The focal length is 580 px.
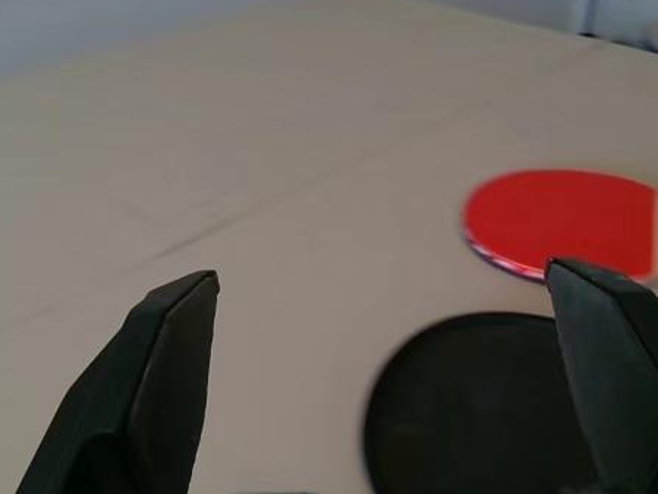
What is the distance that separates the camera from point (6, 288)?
1.445ft

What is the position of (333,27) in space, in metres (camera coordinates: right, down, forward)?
(0.007, -0.344, 0.919)

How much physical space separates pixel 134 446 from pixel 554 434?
28.6 centimetres

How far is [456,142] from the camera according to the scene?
23.35 inches

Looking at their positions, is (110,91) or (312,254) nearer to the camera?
(312,254)

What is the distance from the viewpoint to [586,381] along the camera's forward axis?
0.102 meters

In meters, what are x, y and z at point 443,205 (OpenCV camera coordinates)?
(0.099, -0.036, 0.502)

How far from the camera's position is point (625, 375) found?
8.9 centimetres

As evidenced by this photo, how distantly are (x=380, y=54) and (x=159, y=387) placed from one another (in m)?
0.781

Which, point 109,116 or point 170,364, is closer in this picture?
point 170,364

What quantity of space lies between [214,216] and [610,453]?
17.47 inches

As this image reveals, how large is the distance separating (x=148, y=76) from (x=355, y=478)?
25.43 inches

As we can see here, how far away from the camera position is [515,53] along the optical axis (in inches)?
31.21

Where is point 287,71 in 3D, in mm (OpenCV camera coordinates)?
(-54, -232, 774)

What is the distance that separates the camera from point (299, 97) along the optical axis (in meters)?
0.705

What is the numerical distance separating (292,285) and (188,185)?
18.3 centimetres

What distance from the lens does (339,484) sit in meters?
0.299

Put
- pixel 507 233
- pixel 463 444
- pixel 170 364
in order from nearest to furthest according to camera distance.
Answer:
1. pixel 170 364
2. pixel 463 444
3. pixel 507 233

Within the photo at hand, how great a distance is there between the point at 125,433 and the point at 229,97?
2.221ft

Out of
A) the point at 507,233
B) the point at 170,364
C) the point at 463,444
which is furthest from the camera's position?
the point at 507,233

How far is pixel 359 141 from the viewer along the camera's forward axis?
0.606m

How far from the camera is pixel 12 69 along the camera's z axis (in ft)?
2.750
